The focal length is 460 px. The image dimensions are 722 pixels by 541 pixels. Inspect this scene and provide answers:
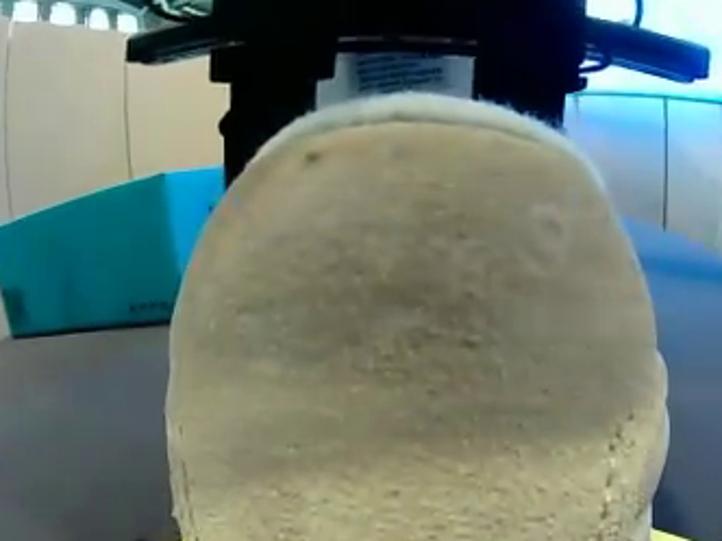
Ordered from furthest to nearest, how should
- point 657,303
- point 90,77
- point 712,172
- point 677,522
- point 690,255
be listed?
point 90,77 → point 712,172 → point 690,255 → point 657,303 → point 677,522

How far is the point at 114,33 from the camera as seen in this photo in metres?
2.034

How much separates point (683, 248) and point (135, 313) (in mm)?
697

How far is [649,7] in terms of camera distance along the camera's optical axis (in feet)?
4.596

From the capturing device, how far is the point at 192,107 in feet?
8.088

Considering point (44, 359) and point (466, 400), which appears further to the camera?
point (44, 359)

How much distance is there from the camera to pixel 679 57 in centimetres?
7.3

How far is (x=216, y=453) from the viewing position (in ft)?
0.182

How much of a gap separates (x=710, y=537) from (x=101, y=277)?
507 mm

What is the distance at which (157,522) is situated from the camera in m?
0.152

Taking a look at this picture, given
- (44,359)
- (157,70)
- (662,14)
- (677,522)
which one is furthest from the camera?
(157,70)

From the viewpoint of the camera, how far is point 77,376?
12.42 inches

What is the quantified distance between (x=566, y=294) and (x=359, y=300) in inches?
0.97

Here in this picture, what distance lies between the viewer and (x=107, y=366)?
33.1 centimetres

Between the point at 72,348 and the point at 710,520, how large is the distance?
0.498 meters

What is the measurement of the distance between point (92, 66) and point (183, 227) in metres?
2.308

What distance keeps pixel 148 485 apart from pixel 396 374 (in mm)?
181

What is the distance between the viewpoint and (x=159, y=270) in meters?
0.408

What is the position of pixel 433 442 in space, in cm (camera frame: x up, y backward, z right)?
(-2.0, -5.0, 0.8)

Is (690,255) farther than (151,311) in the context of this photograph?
Yes

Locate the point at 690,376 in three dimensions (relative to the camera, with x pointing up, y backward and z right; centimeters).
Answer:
(-5.5, -20.8, 18.6)

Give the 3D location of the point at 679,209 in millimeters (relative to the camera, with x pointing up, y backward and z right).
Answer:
(356, -1811, 1489)

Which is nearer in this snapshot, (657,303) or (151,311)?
(657,303)
